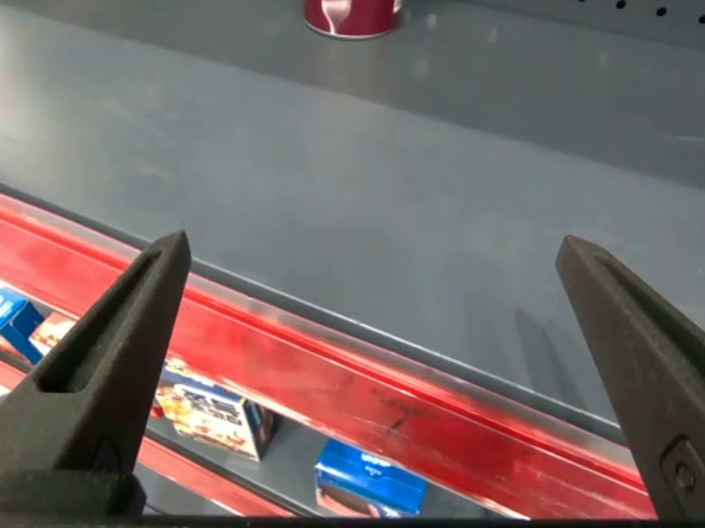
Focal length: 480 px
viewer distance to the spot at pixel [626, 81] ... 11 in
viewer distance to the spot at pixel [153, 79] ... 10 in
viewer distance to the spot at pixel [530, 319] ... 7 in
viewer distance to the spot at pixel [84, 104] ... 9 in
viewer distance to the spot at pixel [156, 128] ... 9 in
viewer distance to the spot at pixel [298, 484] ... 19 in
